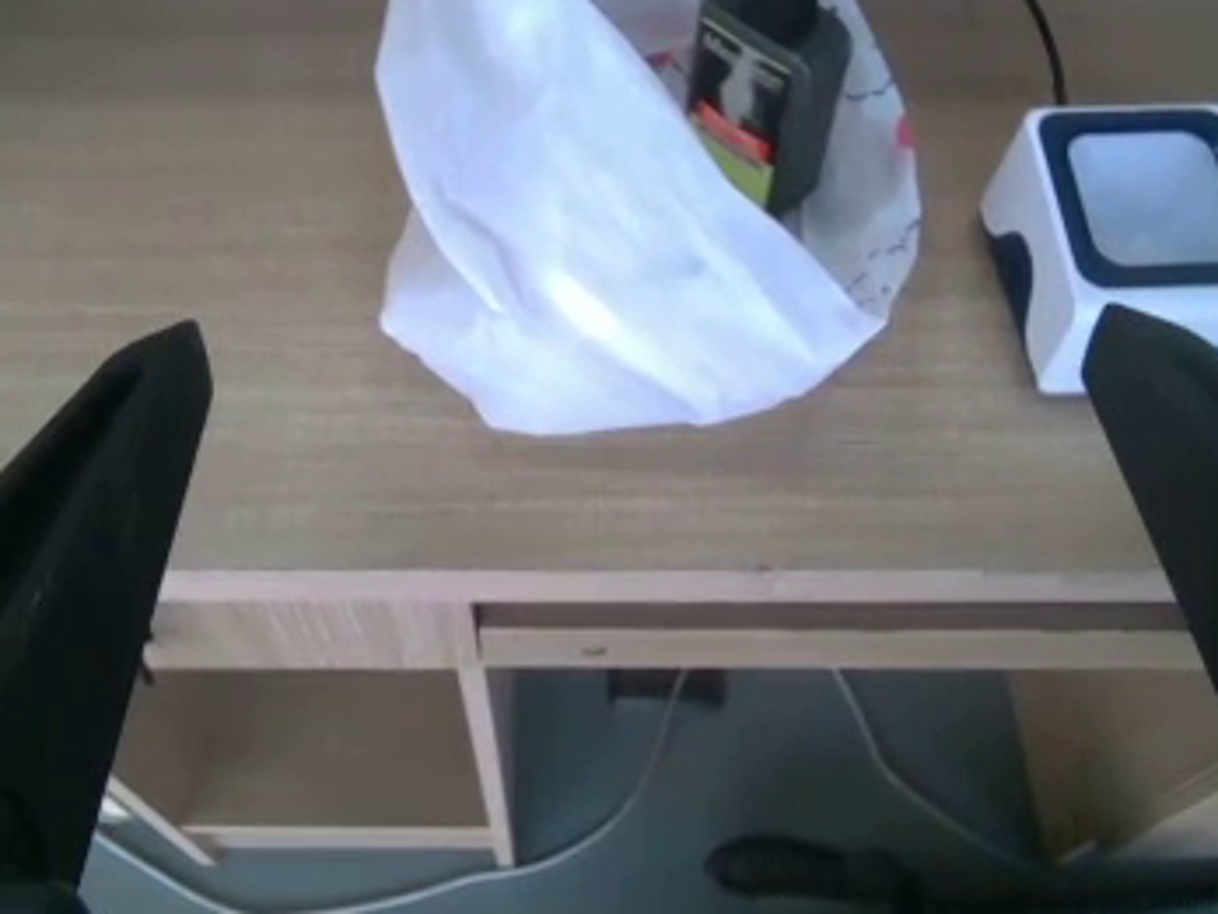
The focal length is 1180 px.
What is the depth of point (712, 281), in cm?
40.8
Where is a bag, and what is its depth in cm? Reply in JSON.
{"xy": [572, 208], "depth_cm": 41.5}
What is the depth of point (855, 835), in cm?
102.1
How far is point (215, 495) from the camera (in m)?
0.451
